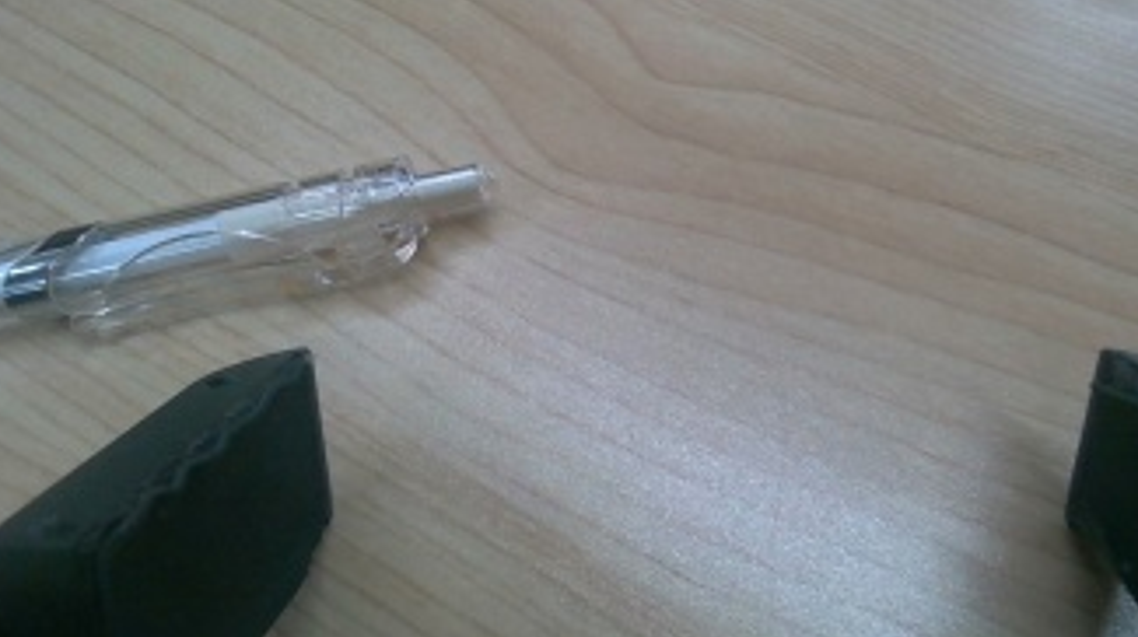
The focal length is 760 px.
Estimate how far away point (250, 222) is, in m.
0.105
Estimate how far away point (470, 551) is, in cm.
9.4
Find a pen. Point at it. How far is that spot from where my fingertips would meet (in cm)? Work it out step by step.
Where the fingertips would meet: at (689, 376), depth ~ 11.2 cm
Pen: at (187, 253), depth ~ 10.5 cm
Ahead = object depth - fingertip depth = 10.5 - 11.2 = -0.7 cm
Right of the fingertips ~ -7.0 cm
Down from the fingertips ~ -1.7 cm
Straight-line distance = sqrt(ahead**2 + right**2 + down**2) = sqrt((-0.7)**2 + (-7.0)**2 + (-1.7)**2) = 7.2 cm
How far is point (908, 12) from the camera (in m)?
0.136
